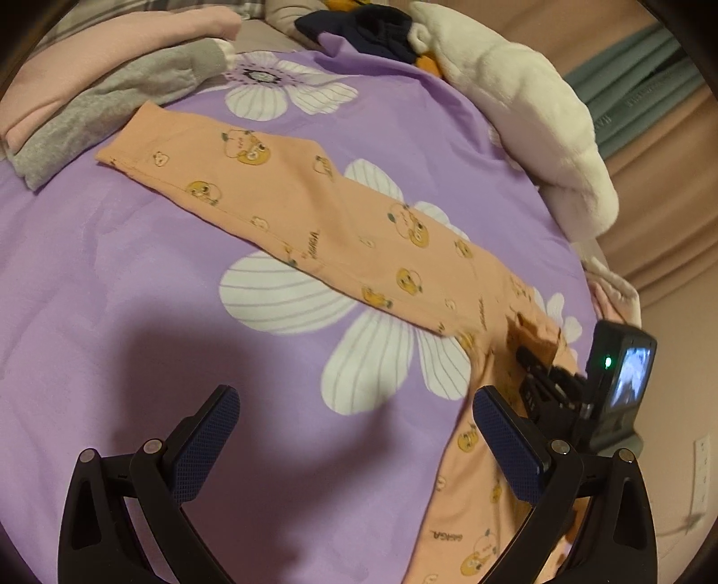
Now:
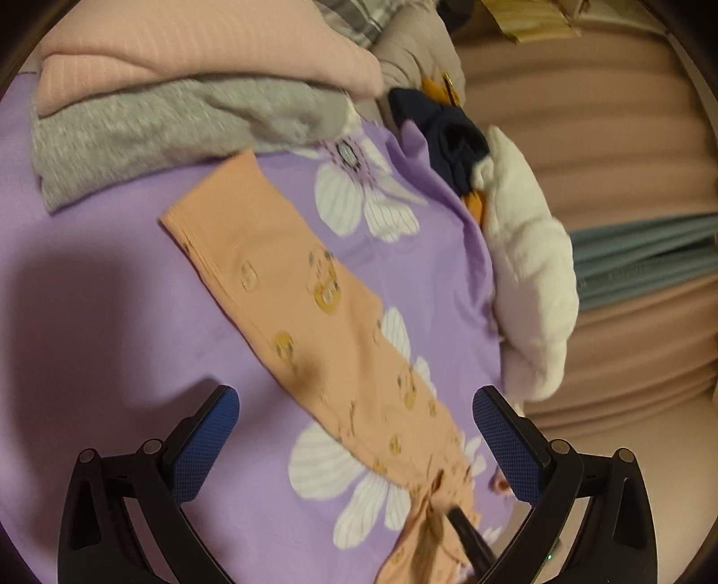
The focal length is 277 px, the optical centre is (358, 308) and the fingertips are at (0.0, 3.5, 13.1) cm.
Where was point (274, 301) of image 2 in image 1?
[188, 167]
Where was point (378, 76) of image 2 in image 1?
[227, 13]
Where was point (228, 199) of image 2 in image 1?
[139, 130]
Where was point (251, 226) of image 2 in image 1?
[162, 136]
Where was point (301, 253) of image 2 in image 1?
[212, 135]
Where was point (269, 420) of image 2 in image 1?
[193, 248]
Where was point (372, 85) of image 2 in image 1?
[224, 20]
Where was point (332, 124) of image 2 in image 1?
[208, 57]
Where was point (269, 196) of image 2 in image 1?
[175, 117]
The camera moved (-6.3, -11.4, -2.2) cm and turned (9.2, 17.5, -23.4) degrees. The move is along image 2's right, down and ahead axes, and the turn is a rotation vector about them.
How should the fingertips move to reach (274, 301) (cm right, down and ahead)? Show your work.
Match in image 1: (188, 167)
Lens distortion: too large to triangulate
Depth ≈ 14.7 cm
Right of the camera = (x - centre x) · depth / focal length = (274 - 358) · 14.7 / 277 = -4.5 cm
Down from the camera = (y - centre y) · depth / focal length = (301 - 308) · 14.7 / 277 = -0.4 cm
From the fingertips = (right, down, depth) - fingertips = (-4.5, -0.4, 14.7) - (0.0, 3.5, 13.1) = (-4.5, -3.9, 1.6) cm
Is that point where the fingertips would close? no
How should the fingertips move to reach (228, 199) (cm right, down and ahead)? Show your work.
Match in image 1: (139, 130)
Lens distortion: too large to triangulate
Depth ≈ 12.2 cm
Right of the camera ≈ -6.6 cm
Down from the camera ≈ -5.5 cm
From the fingertips = (right, down, depth) - fingertips = (-6.6, -5.5, 12.2) - (0.0, 3.5, 13.1) = (-6.6, -9.0, -0.9) cm
Is that point where the fingertips would close? no
